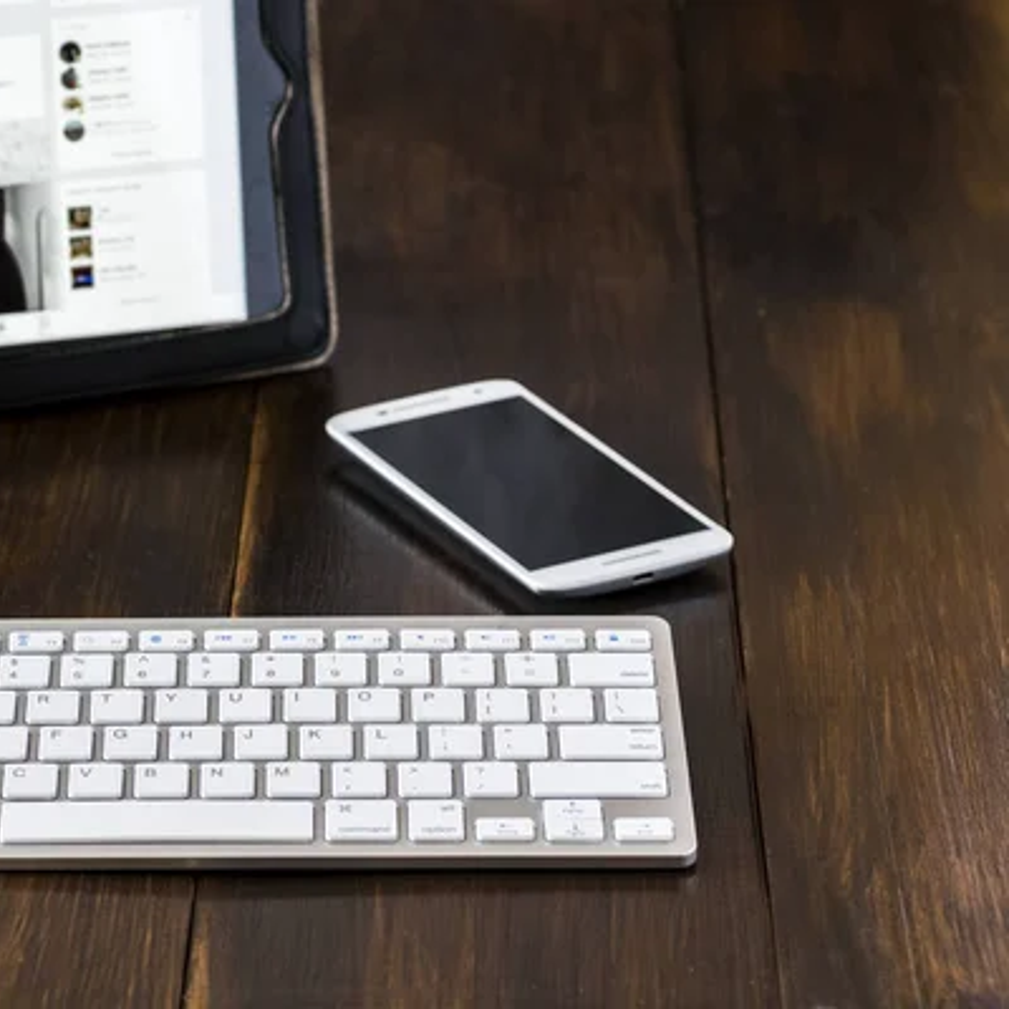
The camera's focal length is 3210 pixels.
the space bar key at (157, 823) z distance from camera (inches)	36.5
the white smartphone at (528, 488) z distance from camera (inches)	41.5
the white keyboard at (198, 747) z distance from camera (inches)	37.3
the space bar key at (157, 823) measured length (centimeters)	9.0
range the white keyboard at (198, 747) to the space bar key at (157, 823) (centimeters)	3.1
